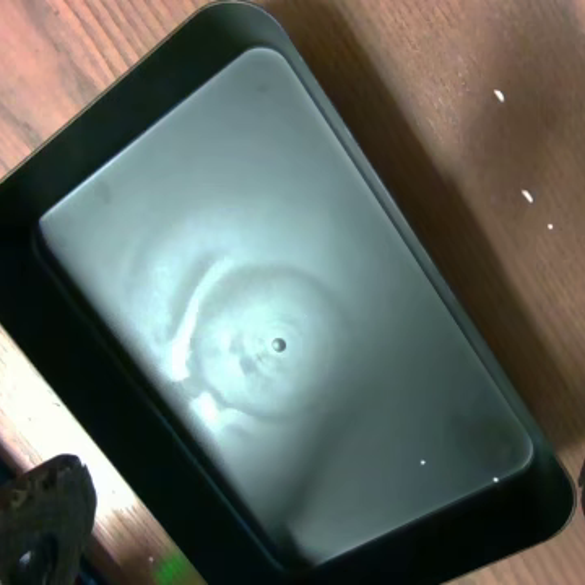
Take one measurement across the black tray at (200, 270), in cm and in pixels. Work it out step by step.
Actual size ≈ 18.6 cm
Edge pixels: (102, 448), (418, 245)
Size in the image = √((418 - 102)² + (448 - 245)²) = 376 px
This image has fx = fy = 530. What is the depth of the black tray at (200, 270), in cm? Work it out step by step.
Distance = focal length × actual size / size in the image = 530 × 18.6 / 376 = 26.2 cm
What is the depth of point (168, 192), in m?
0.26
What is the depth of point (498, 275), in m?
0.25
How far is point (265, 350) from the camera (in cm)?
27.6
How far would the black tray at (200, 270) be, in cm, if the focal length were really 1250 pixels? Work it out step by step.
Distance = focal length × actual size / size in the image = 1250 × 18.6 / 376 = 61.8 cm
